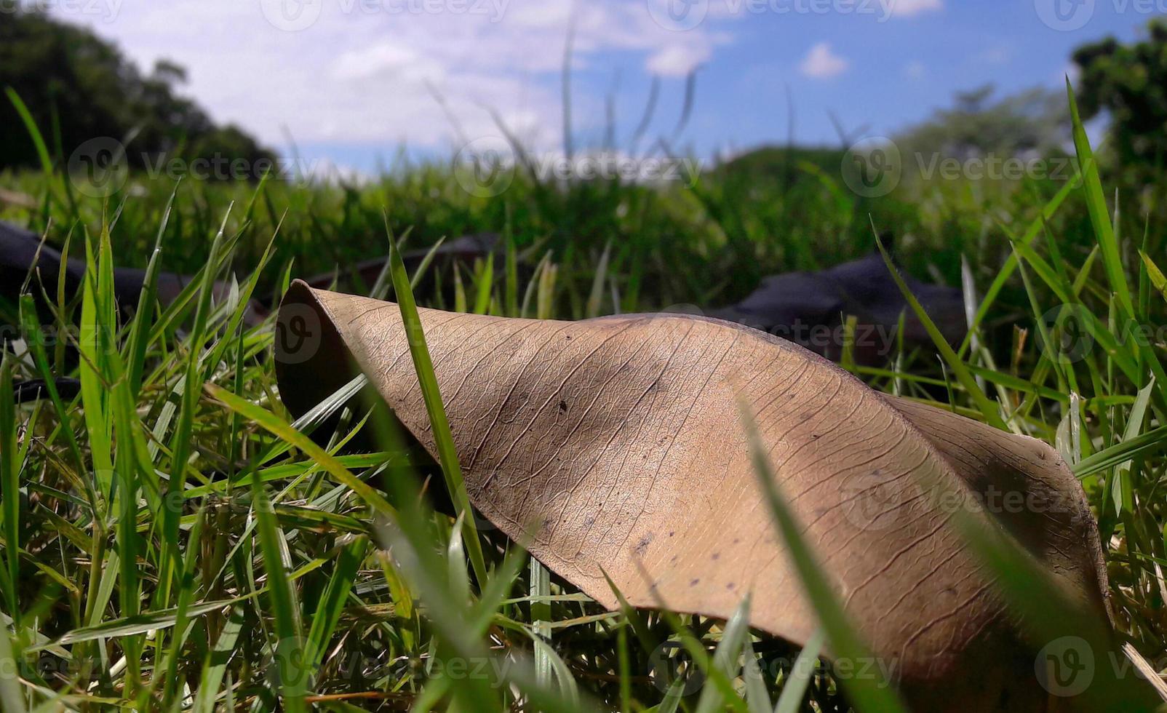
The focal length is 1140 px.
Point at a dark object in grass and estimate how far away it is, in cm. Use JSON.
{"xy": [845, 297], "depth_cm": 27.1}
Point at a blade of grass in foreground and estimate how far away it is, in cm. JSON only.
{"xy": [434, 409], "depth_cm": 16.4}
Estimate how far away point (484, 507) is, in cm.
16.6
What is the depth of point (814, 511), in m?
0.15
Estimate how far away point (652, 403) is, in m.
0.17
